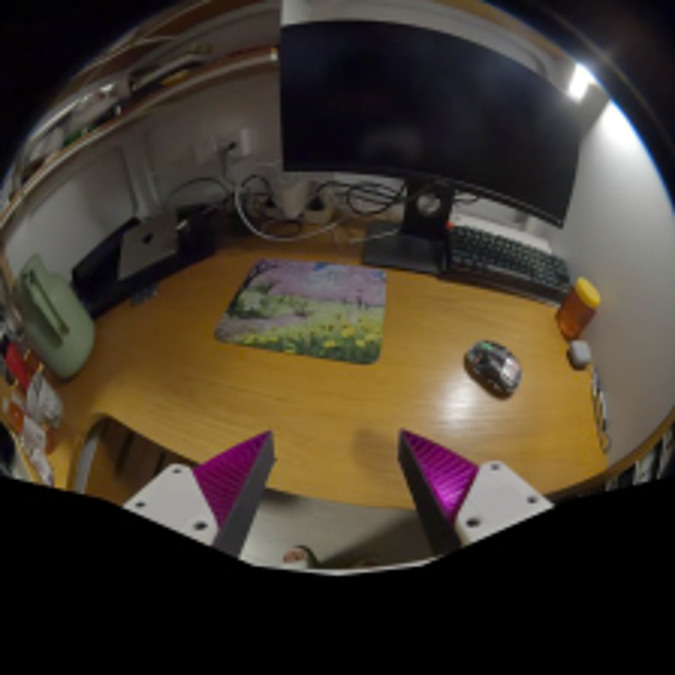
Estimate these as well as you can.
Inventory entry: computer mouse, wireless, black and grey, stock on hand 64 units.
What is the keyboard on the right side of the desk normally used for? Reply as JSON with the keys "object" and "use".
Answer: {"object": "keyboard", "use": "typing text and commands into a computer"}
Please give distance of the wide wooden desk @ [287, 387] from the colourful rectangular mouse mat @ [305, 308].
Answer: 0.144 meters
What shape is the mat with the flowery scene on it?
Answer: Rectangular with rounded corners
Depth of the wide wooden desk @ [287, 387] from the viewer?
Answer: 0.347 meters
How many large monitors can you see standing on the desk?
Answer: There is one large monitor on the desk.
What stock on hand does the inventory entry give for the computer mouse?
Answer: The entry gives a stock on hand of 64 units.
